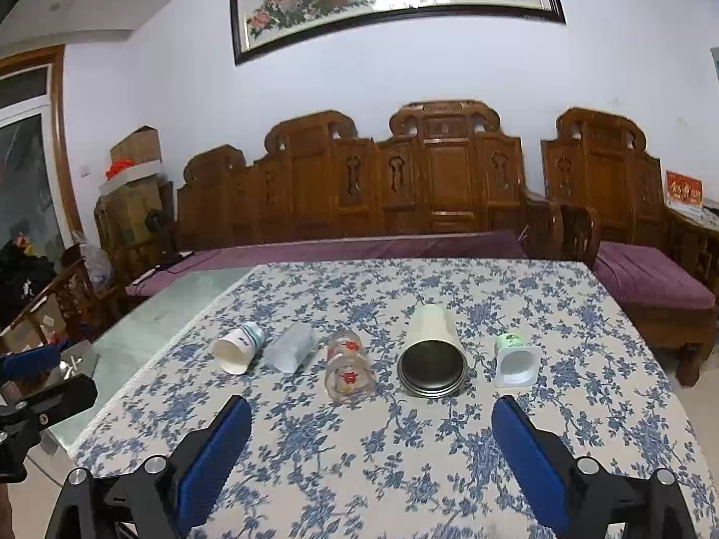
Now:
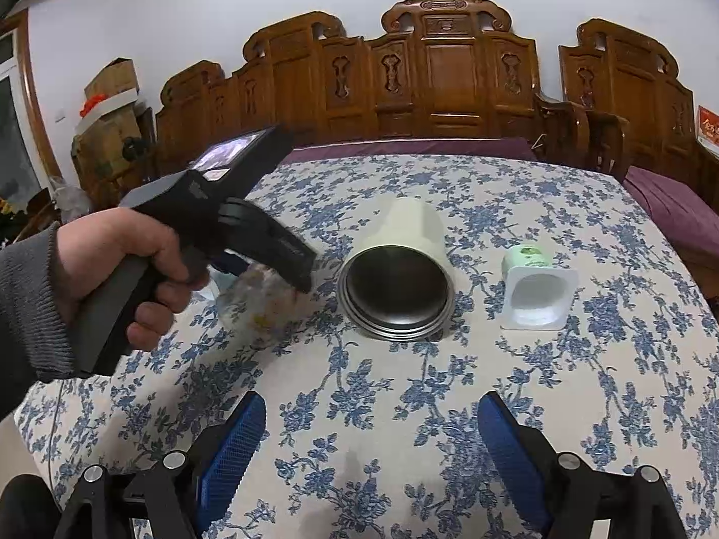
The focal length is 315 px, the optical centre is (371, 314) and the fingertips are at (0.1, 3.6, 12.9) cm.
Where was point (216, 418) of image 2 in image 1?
[312, 450]
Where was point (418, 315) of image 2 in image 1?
[444, 382]
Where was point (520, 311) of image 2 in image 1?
[507, 376]
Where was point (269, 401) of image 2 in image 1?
[352, 437]
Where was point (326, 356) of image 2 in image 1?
[386, 408]
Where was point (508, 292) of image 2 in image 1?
[498, 365]
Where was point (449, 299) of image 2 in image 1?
[463, 371]
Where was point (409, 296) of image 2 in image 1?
[438, 371]
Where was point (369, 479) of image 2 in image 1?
[425, 474]
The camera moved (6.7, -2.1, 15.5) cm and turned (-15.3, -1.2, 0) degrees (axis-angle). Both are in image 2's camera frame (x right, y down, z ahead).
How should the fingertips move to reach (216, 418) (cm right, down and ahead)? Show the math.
Same point in image 1: (312, 450)
Lens distortion: too large to triangulate
Estimated depth ≈ 23.1 cm
Right of the camera ≈ -13.1 cm
Down from the camera ≈ 8.8 cm
From the fingertips = (right, down, depth) - fingertips = (-13.1, 8.8, 23.1) - (0.1, 3.6, 12.9) = (-13.2, 5.2, 10.2) cm
Between the fingers? no
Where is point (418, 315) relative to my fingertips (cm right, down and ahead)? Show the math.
Same point in image 1: (444, 382)
Lens distortion: too large to triangulate
Estimated depth ≈ 26.4 cm
Right of the camera = (x - centre x) × depth / focal length = (418 - 371) × 26.4 / 315 = 3.9 cm
Down from the camera = (y - centre y) × depth / focal length = (315 - 314) × 26.4 / 315 = 0.1 cm
From the fingertips = (right, down, depth) - fingertips = (3.9, 0.1, 26.4) - (0.1, 3.6, 12.9) = (3.8, -3.5, 13.5) cm
Between the fingers? no
